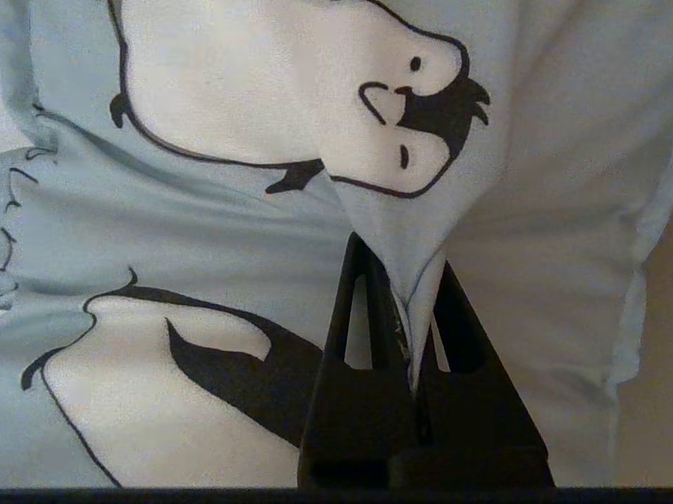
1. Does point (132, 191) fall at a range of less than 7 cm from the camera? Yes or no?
no
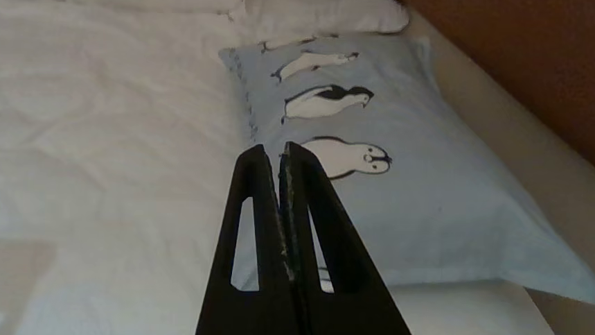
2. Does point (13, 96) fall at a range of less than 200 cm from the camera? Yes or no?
yes
